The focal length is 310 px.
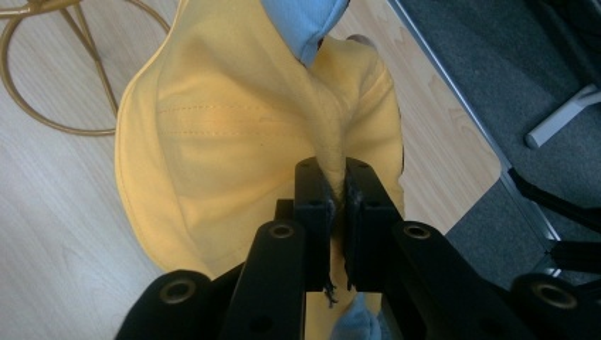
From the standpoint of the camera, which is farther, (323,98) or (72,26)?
(72,26)

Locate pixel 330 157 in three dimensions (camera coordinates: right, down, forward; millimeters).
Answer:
(10, -4, 97)

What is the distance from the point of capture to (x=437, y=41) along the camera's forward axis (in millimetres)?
1222

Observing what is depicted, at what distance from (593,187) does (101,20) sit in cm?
180.8

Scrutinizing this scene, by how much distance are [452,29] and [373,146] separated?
4.510 feet

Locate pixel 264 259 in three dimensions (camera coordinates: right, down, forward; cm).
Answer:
(-0.7, 1.9, 6.3)

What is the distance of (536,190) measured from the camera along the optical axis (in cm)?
116.5

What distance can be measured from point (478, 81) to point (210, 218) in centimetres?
139.7

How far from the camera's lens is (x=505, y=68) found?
130.0 centimetres

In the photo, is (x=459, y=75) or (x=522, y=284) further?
(x=459, y=75)

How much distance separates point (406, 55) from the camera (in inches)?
16.45

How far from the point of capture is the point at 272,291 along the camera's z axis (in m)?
0.055

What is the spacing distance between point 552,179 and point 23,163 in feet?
5.392

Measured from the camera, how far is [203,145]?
136 millimetres

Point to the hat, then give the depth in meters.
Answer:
(234, 133), 0.130 meters

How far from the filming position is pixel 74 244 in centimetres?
28.1

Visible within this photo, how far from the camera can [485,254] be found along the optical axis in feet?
3.708

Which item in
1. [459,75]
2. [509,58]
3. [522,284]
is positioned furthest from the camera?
[509,58]
